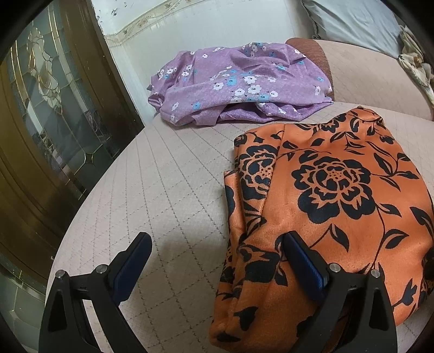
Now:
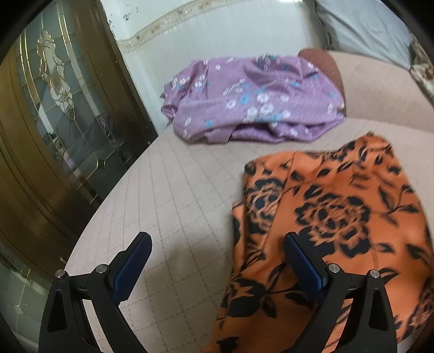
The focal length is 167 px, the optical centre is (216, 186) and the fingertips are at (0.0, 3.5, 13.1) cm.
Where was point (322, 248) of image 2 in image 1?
[326, 210]
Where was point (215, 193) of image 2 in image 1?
[204, 170]
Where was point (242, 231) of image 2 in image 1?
[237, 200]
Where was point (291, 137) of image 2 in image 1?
[279, 116]
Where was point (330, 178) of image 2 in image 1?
[324, 146]
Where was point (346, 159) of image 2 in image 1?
[338, 129]
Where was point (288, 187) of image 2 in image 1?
[281, 153]
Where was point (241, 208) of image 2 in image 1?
[234, 176]
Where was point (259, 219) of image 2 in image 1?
[255, 183]
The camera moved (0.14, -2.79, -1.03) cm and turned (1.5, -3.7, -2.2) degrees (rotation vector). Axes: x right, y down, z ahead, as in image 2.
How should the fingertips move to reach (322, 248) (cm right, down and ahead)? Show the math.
Match in image 1: (326, 210)
Lens distortion: too large to triangulate
Depth by eye: about 10.2 cm
Right of the camera: about 8.1 cm
Down from the camera: about 4.7 cm
Offset = (right, down, depth) - fingertips = (8.1, 4.7, 10.2) - (0.0, 3.5, 13.1) = (8.1, 1.2, -2.9) cm
Would the fingertips close on that exact spot? no
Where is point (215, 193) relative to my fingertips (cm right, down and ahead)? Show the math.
Match in image 1: (204, 170)
Lens distortion: small
With the camera's turn undone = (204, 170) rotated by (-1.5, 3.7, 2.2) degrees = (215, 174)
Shift in y = 174 - 193 = -19 px
Pixels from centre = 174 - 186 = -12 px
Depth = (focal length * move down - pixels from centre * move ahead) / shift = (167 * (-2.79) - (-12) * (-1.03)) / (-19) = (-465.93 - 12.36) / (-19) = -478.29 / (-19) = 25.2 cm
Right of the camera = (x - centre x) * depth / focal length = (215 - 216) * 25.2 / 167 = -0.2 cm
Down from the camera = (y - centre y) * depth / focal length = (193 - 186) * 25.2 / 167 = 1.1 cm
Offset = (right, down, depth) - fingertips = (-0.2, 1.1, 25.2) - (0.0, 3.5, 13.1) = (-0.2, -2.4, 12.1) cm
Would the fingertips close on that exact spot? no
